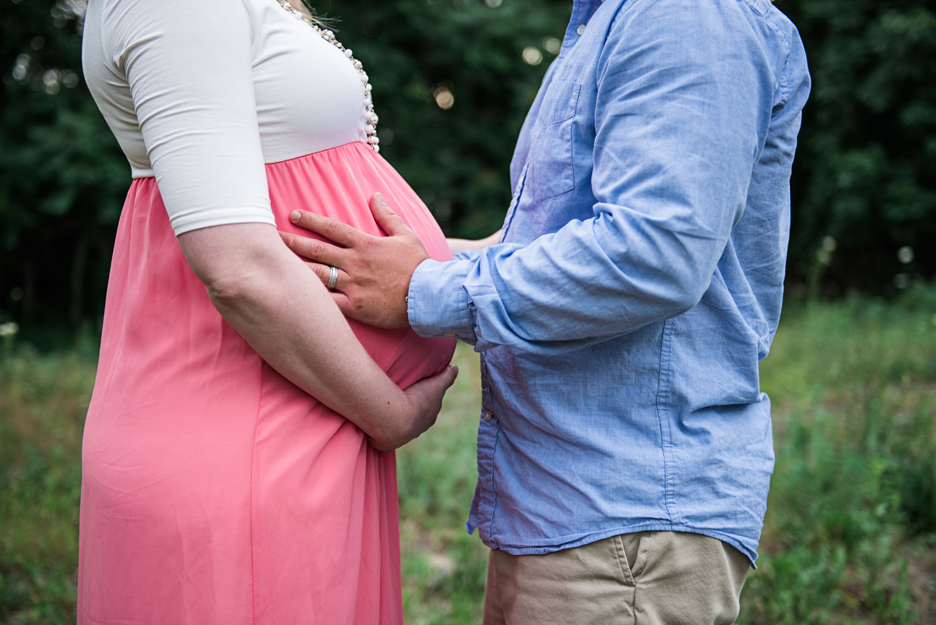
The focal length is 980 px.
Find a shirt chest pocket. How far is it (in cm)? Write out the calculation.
Pixel: (553, 142)
Edges: (544, 198), (563, 82)
Size in pixels = sqrt((563 - 544)^2 + (198 - 82)^2) = 118 px
True size: about 13.8 cm
Depth = focal length * true size / size in pixels = 980 * 13.8 / 118 = 114.6 cm
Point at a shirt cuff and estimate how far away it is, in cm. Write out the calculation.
Pixel: (441, 301)
Edges: (430, 258), (447, 336)
Size in pixels = sqrt((447 - 430)^2 + (336 - 258)^2) = 80 px
True size: about 8.8 cm
Depth = focal length * true size / size in pixels = 980 * 8.8 / 80 = 107.8 cm
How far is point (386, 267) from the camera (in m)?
1.115
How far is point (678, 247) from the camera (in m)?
0.995
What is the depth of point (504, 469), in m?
1.214
